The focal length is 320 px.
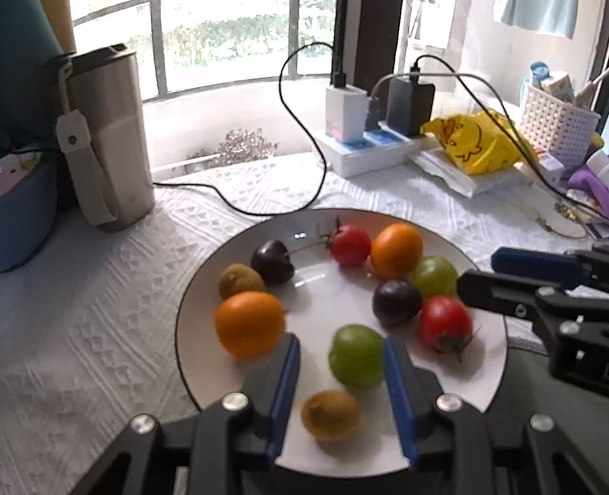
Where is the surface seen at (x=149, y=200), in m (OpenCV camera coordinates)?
(-0.151, -0.047, 0.274)

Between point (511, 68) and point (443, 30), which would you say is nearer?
point (511, 68)

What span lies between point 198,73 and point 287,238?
172.5cm

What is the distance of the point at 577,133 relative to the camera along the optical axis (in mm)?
279

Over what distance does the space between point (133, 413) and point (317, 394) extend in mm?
107

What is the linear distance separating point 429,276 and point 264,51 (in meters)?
1.823

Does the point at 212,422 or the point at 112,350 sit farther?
the point at 112,350

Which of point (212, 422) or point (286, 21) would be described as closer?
point (212, 422)

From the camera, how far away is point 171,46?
1.336 metres

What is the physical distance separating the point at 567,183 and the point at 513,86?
6.006ft

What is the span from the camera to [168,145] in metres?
1.554

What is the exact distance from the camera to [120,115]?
20.3 centimetres

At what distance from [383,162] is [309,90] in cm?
154.9

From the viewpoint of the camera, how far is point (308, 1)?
4.540ft

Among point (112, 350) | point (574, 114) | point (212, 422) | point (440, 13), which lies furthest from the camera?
point (440, 13)

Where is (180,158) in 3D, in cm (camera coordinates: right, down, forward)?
(-70.3, -49.8, 161.4)

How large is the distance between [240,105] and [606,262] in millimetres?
1738

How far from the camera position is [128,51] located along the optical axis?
0.615 ft

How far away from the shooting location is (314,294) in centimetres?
19.4

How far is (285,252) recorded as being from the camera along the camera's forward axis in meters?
0.198

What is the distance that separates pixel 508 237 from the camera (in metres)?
0.242

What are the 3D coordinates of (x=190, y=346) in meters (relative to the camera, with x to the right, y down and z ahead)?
(-0.057, 0.048, 0.143)

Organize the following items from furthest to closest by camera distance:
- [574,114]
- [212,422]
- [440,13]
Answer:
[440,13], [574,114], [212,422]
